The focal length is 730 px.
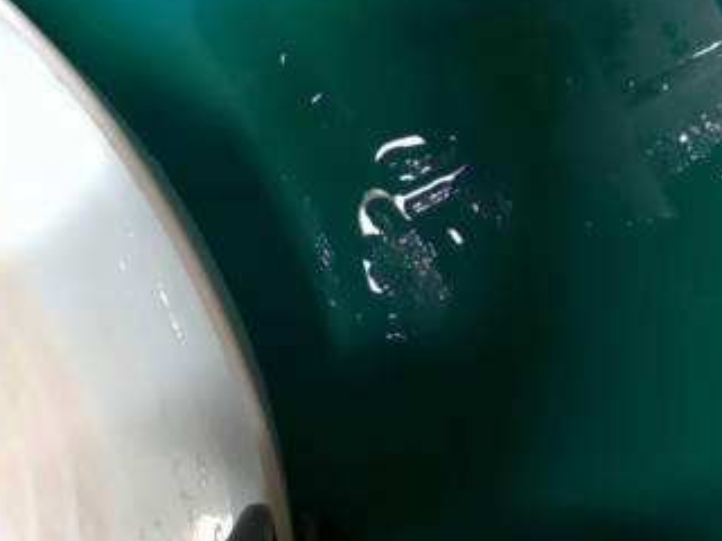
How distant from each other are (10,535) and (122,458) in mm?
27

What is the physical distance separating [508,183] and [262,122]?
0.03 m

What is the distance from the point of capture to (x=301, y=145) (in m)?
0.09

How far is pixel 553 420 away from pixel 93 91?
7.2 cm

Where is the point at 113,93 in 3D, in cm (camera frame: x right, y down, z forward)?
(-3.2, -2.3, 9.2)

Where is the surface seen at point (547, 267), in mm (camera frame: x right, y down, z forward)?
(21, 0, 88)

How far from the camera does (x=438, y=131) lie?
87 millimetres

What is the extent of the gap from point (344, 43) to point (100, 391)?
5.8cm

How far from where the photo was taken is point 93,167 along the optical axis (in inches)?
3.74

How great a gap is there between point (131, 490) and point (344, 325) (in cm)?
3.9

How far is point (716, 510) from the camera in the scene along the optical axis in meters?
0.09

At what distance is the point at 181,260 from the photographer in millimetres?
94

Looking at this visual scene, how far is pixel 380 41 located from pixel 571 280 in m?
0.04

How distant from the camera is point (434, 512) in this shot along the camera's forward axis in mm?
97

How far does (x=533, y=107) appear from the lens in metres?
0.09

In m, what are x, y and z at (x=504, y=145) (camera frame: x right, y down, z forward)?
(0.016, -0.014, 0.086)

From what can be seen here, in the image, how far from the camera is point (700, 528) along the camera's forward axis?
3.57 inches

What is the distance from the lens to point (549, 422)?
9.2 centimetres
